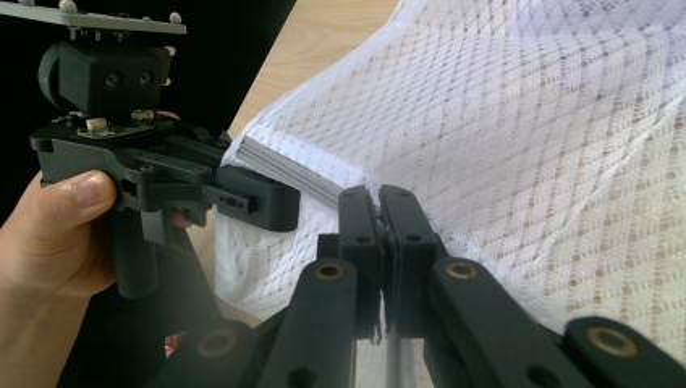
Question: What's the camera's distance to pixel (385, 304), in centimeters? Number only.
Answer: 8.4

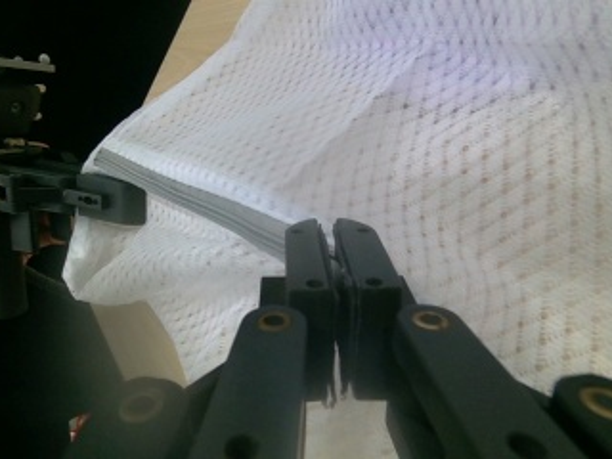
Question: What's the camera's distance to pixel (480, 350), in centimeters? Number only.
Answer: 6.1

